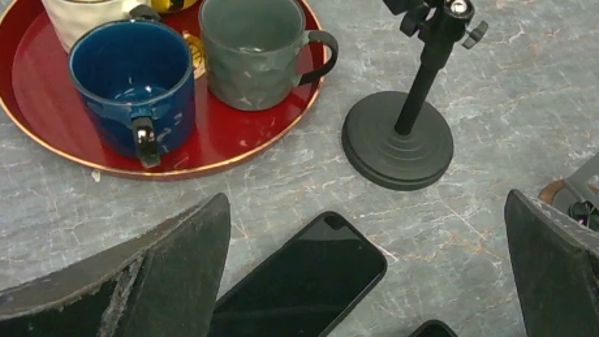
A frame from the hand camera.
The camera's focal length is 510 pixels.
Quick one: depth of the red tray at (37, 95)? 45.1 cm.
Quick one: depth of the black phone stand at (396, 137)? 49.0 cm.
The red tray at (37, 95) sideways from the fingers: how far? Left by 29.8 cm.
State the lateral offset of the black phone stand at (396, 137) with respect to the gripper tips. Right by 2.4 cm.
